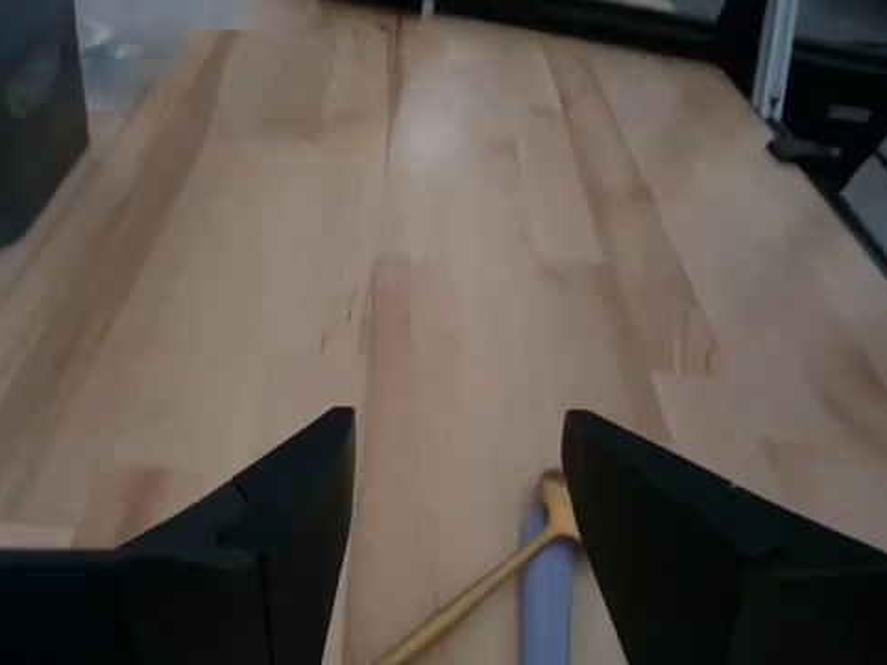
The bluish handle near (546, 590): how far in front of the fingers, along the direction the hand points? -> 7.1 cm more.
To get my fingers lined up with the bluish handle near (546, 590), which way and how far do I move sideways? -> 3.6 cm right.
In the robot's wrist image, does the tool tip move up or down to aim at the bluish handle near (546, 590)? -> Looks like down.
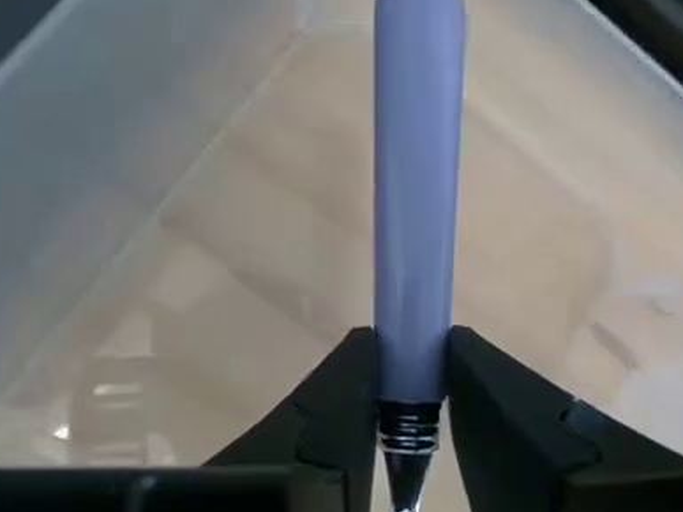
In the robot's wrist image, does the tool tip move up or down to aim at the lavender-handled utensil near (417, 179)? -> Looks like up.
